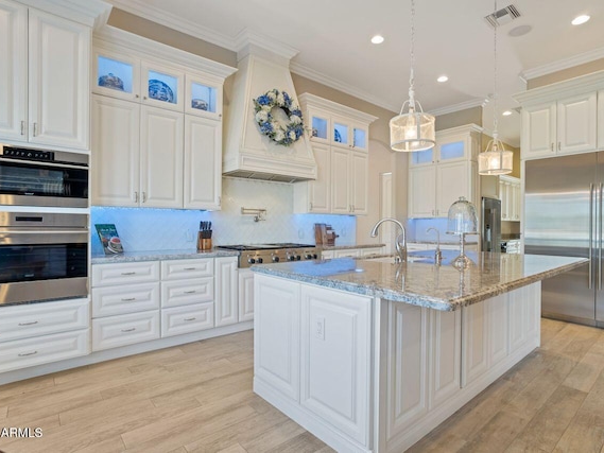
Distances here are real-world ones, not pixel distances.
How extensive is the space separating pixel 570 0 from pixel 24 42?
465 centimetres

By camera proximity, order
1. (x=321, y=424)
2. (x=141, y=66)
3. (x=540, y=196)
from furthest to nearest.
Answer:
(x=540, y=196), (x=141, y=66), (x=321, y=424)

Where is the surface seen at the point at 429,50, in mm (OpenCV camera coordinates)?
(1549, -2142, 4072)

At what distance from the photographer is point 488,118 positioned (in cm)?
630

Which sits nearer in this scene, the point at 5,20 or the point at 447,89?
the point at 5,20

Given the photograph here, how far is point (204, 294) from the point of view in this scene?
136 inches

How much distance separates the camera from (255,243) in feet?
14.5

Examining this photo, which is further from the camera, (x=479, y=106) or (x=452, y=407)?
(x=479, y=106)

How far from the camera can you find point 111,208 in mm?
3397

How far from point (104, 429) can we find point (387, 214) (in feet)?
16.3

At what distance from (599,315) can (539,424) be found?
275 cm

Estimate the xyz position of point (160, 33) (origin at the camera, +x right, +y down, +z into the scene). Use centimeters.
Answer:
(-150, -205, 360)

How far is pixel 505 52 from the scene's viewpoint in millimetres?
4070

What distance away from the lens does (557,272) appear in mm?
2079

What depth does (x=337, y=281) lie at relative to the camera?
68.2 inches

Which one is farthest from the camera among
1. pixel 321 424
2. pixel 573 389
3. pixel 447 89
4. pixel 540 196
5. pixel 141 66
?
pixel 447 89

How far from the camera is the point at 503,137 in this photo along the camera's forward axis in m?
7.80

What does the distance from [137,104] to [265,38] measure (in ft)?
5.56

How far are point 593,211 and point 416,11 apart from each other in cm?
303

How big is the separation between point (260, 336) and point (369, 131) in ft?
14.3

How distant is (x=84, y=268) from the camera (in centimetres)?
277

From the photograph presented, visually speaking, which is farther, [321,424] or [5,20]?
[5,20]

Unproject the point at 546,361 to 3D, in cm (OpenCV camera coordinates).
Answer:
(215, 119, 294)
